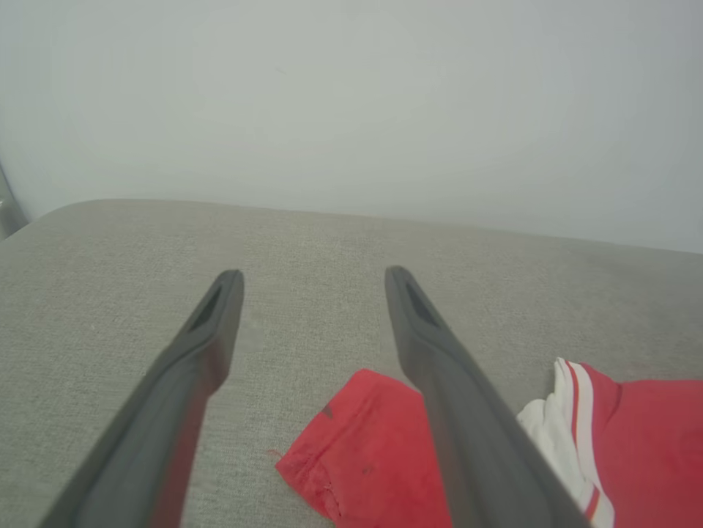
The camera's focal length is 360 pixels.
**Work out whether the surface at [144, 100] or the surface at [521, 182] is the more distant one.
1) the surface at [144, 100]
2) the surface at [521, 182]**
2)

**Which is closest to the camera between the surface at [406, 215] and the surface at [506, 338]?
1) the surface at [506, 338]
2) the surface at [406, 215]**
1)

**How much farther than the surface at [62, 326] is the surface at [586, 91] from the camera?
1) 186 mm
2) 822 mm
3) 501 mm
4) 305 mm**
4)

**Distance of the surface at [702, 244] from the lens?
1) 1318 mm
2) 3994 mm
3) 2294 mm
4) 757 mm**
4)

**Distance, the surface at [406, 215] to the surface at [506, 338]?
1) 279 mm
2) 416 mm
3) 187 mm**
2)

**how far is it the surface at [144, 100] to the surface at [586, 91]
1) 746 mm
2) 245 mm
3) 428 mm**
1)

